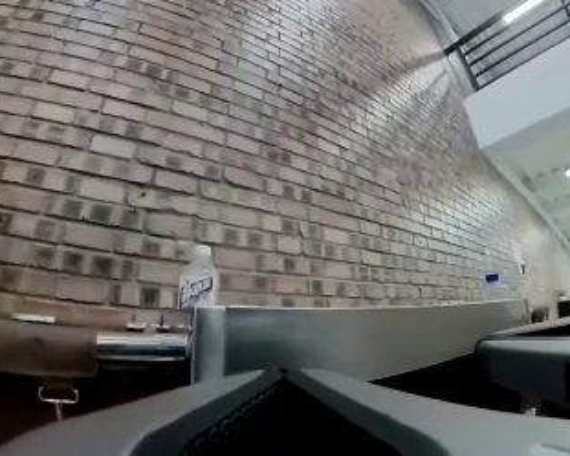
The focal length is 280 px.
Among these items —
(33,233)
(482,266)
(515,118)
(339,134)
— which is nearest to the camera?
(33,233)

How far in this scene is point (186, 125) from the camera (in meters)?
0.771

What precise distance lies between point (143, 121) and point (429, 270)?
131.3cm

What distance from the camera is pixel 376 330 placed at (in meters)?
0.282

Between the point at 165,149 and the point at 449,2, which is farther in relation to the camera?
the point at 449,2

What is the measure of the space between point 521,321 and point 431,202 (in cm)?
104.1

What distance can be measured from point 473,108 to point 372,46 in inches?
59.83

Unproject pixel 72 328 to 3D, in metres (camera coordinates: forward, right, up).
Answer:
(0.169, -0.159, -0.074)

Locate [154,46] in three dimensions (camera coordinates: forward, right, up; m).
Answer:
(0.781, -0.430, 0.607)

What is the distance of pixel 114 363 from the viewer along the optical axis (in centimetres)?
17.7

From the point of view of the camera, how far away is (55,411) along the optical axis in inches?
5.75

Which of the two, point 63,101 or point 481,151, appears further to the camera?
point 481,151

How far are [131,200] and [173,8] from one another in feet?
2.679

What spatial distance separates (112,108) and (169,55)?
11.72 inches

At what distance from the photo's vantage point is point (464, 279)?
142.4cm

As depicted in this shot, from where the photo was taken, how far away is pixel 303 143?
3.302 ft

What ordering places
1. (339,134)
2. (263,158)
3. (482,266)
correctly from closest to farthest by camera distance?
(263,158) → (339,134) → (482,266)

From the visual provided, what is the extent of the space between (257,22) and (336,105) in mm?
523

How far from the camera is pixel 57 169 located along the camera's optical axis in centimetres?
55.3

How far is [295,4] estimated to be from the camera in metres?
1.323

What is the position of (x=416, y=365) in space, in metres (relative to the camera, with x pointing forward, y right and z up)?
(0.297, 0.162, -0.167)

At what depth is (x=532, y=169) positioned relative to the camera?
100.38 inches
